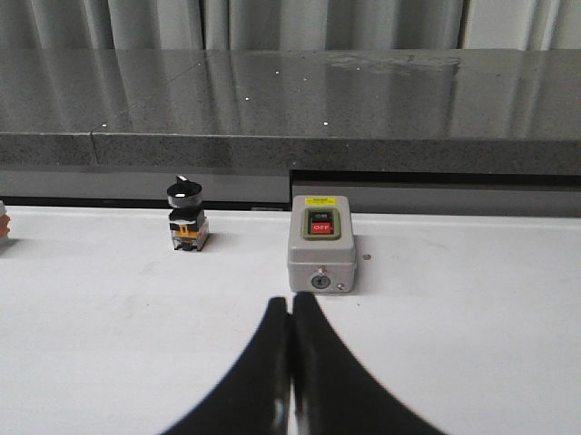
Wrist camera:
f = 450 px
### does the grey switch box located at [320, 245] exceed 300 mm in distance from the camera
Yes

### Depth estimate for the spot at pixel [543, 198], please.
About 511 mm

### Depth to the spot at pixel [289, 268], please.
About 391 mm

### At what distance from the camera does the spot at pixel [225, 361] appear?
About 337 mm

